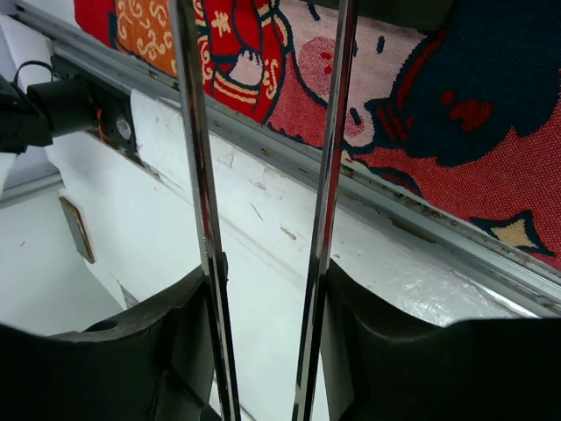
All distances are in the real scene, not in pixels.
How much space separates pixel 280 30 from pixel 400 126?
91 mm

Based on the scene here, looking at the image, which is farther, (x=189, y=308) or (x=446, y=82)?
(x=446, y=82)

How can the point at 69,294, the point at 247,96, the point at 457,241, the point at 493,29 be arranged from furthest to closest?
1. the point at 69,294
2. the point at 247,96
3. the point at 457,241
4. the point at 493,29

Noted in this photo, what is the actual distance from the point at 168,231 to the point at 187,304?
40.4cm

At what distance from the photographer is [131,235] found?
58.8 centimetres

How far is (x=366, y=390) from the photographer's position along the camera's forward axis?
6.1 centimetres

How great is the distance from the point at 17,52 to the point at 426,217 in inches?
26.73

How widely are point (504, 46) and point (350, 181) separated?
0.12 meters

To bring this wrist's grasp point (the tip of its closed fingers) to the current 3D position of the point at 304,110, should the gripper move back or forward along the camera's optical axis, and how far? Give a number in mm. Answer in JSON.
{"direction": "forward", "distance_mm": 63}

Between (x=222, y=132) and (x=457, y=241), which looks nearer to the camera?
(x=457, y=241)

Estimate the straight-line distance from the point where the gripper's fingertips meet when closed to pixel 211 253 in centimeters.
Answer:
4.1

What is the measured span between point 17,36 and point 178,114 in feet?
1.34

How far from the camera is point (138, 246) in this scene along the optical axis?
58.9 cm

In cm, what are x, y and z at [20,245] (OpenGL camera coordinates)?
(-56.2, -6.9, -73.5)

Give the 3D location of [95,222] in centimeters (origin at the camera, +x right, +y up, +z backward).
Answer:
(-37.9, -1.9, -70.0)

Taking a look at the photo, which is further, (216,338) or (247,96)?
(247,96)

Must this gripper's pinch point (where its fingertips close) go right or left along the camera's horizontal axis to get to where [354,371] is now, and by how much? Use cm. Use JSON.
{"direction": "right", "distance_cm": 1.8}

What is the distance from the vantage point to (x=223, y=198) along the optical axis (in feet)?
1.11

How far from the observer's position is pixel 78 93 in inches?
16.07

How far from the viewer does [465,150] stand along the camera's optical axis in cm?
16.3

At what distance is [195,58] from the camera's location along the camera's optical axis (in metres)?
0.09

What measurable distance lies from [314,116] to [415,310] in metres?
0.15

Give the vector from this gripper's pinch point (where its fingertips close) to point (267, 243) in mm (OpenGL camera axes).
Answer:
(-8, -9, -171)

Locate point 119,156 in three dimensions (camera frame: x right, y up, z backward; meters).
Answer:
(-0.224, 0.078, -0.476)

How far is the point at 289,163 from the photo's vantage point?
10.08 inches

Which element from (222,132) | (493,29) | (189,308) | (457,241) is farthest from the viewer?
(222,132)

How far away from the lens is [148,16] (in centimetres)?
28.1
